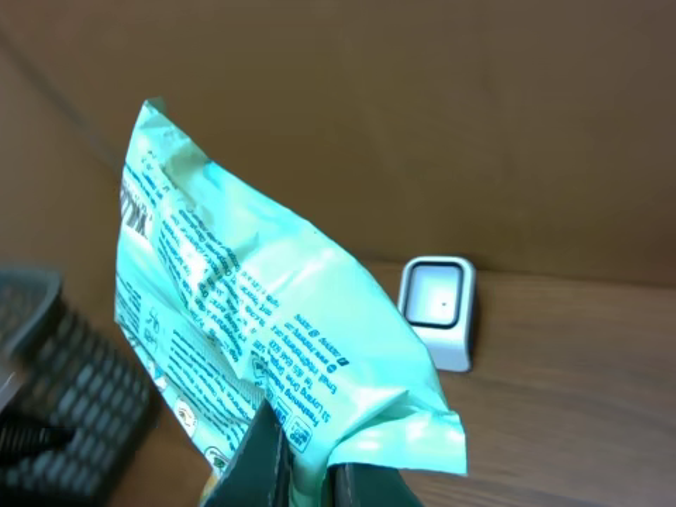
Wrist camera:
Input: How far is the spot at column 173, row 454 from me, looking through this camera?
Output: 66.2 cm
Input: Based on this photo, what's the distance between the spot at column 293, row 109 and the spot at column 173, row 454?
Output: 52.2 cm
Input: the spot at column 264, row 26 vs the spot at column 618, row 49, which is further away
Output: The spot at column 264, row 26
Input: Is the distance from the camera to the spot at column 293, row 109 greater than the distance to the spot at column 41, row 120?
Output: No
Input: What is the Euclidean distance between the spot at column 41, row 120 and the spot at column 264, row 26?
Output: 53.9 cm
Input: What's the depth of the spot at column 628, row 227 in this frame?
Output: 50.5 cm
